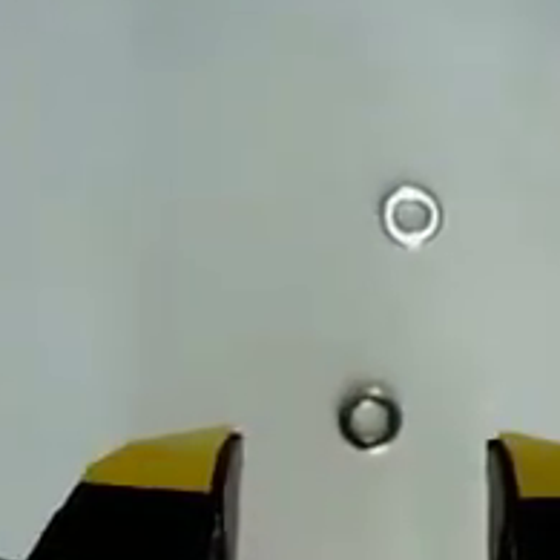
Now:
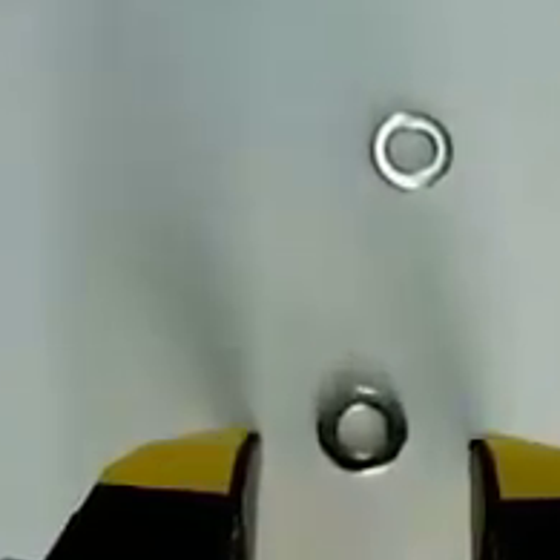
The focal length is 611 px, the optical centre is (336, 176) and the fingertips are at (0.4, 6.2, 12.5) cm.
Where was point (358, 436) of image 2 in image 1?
[368, 423]
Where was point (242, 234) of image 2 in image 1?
[281, 274]
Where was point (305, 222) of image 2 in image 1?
[330, 267]
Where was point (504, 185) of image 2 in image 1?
[484, 240]
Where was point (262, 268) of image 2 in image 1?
[296, 300]
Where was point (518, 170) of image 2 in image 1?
[496, 230]
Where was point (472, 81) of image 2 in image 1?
[456, 157]
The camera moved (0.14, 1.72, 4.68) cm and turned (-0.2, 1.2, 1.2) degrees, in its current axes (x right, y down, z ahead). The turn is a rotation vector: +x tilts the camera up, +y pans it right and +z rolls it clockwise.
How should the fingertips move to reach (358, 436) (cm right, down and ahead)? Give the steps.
Match in image 1: (368, 423)
Lens distortion: too large to triangulate
Estimated depth ~ 12.1 cm
Right of the camera ~ 0.5 cm
Down from the camera ~ 5.5 cm
Offset = (right, down, depth) - fingertips = (0.5, 5.5, 12.1) - (0.4, 6.2, 12.5) = (0.1, -0.7, -0.4) cm
Between the fingers? yes
